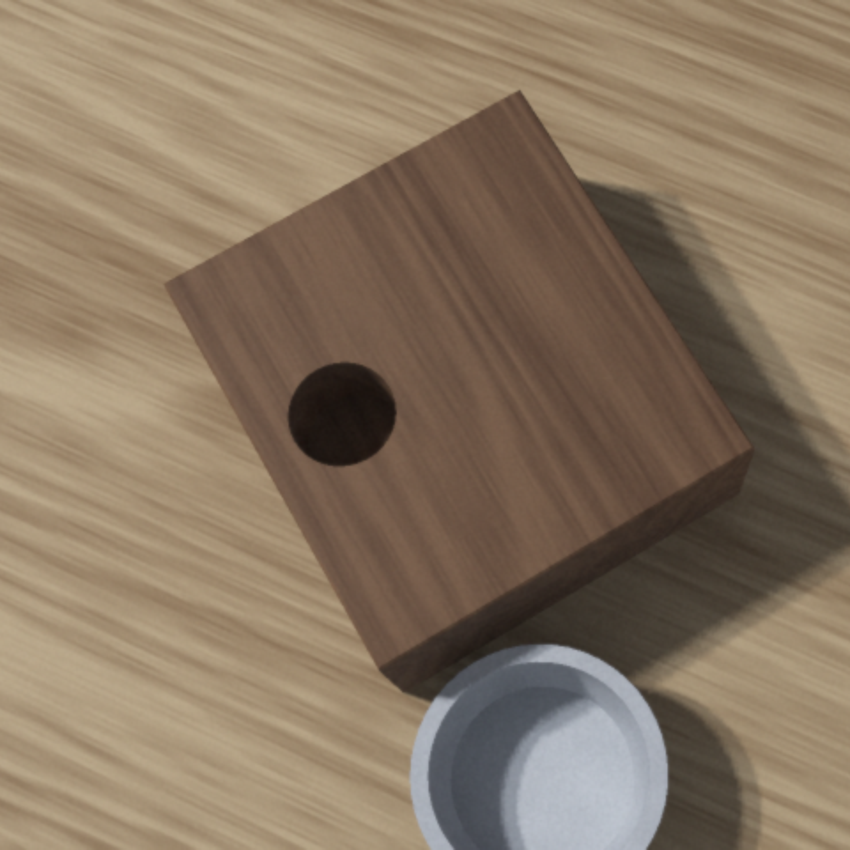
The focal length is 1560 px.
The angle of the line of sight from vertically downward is 17 deg.
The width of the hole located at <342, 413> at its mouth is 0.8 inches.
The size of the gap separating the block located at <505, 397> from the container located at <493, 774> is 0.2 inches.
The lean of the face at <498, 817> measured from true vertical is 90 deg.
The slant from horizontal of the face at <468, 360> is 0 deg.
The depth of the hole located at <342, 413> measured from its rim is 0.8 inches.
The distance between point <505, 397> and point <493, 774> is 3.0 inches.
